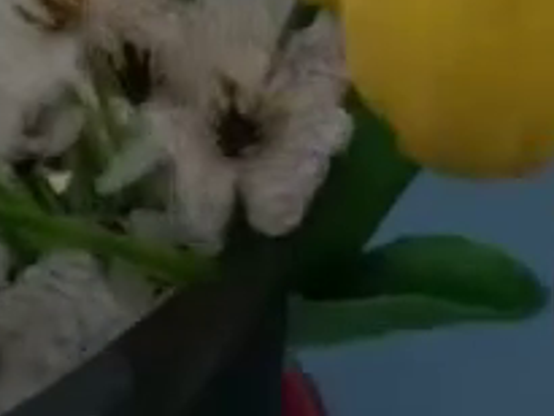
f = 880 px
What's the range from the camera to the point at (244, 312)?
It's about 0.085 m away.
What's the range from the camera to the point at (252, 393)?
It's about 0.086 m away.
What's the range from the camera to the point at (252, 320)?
It's about 0.085 m away.
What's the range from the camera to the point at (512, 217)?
It's about 0.410 m away.
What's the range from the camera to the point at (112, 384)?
It's about 0.072 m away.
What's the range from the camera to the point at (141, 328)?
It's about 0.083 m away.
